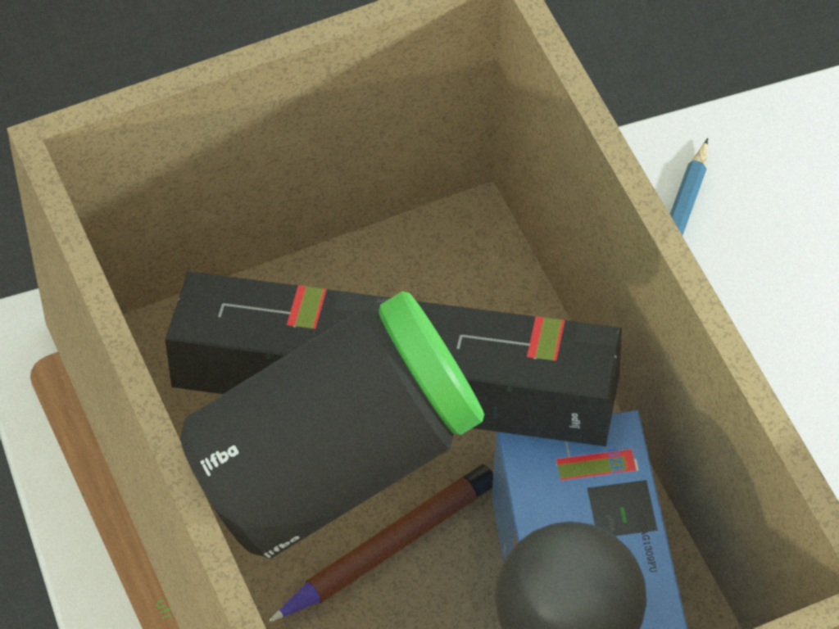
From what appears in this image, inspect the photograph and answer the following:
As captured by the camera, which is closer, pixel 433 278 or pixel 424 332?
pixel 424 332

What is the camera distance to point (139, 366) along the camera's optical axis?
1.26m

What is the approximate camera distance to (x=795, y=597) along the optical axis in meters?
1.28

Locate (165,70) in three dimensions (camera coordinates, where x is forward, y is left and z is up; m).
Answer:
(2.478, 0.220, 0.212)

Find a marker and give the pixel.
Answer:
[390, 540]

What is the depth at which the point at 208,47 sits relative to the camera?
8.172ft

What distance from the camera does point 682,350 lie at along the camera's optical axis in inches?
51.63

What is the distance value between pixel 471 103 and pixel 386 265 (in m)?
0.10

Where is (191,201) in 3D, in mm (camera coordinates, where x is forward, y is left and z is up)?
(1412, 113, 56)

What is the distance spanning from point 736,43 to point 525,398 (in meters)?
1.23

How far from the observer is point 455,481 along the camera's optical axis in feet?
4.65

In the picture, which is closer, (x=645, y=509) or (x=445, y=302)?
(x=645, y=509)

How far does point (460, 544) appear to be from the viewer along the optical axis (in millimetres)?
1399

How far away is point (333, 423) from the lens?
121.0 centimetres

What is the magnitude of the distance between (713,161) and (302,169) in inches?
9.26

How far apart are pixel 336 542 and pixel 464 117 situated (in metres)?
0.23

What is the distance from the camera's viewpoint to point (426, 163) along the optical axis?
1474 mm

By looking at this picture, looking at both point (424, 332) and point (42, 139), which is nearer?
point (424, 332)
